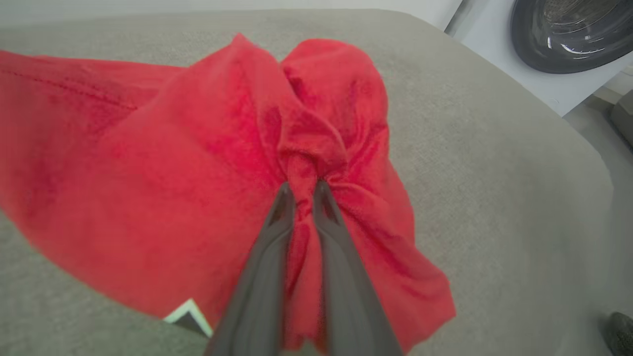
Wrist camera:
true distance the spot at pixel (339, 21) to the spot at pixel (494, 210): 31.0 centimeters
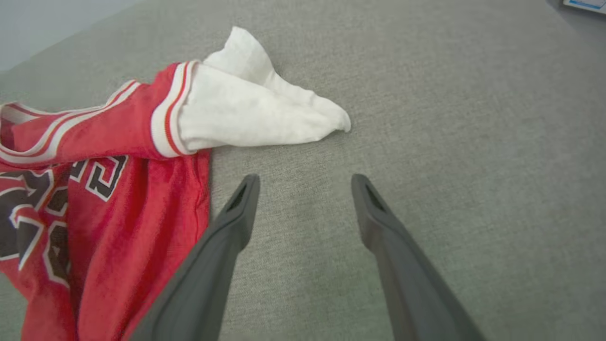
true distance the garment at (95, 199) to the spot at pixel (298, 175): 15.4 centimeters
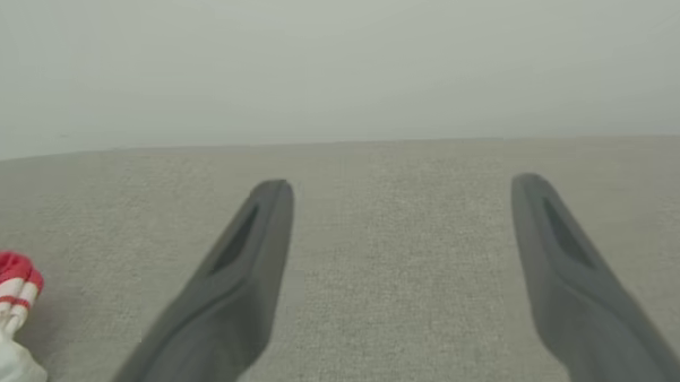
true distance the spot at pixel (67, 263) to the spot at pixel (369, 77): 37.8 centimeters
